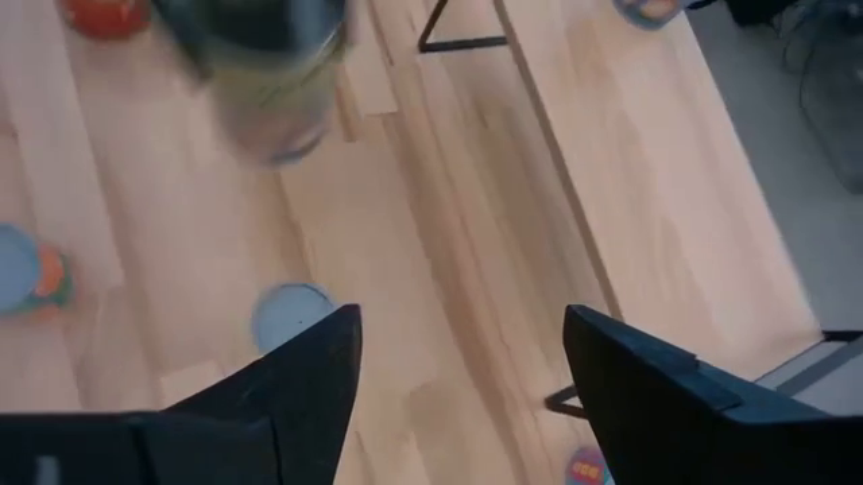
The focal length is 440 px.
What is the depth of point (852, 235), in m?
2.08
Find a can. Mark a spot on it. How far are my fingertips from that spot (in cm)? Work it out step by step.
Where the fingertips would meet: pixel (470, 319), depth ≈ 10.9 cm
Can: pixel (291, 317), depth ≈ 33.3 cm
Forward = object depth − fingertip depth = 33.3 − 10.9 = 22.4 cm
Right of the fingertips ≈ -11.4 cm
Down from the fingertips ≈ 3.6 cm
Distance = √(forward² + right² + down²) = √(22.4² + (-11.4)² + 3.6²) = 25.4 cm
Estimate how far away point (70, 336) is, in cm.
32.8
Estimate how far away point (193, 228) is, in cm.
37.2
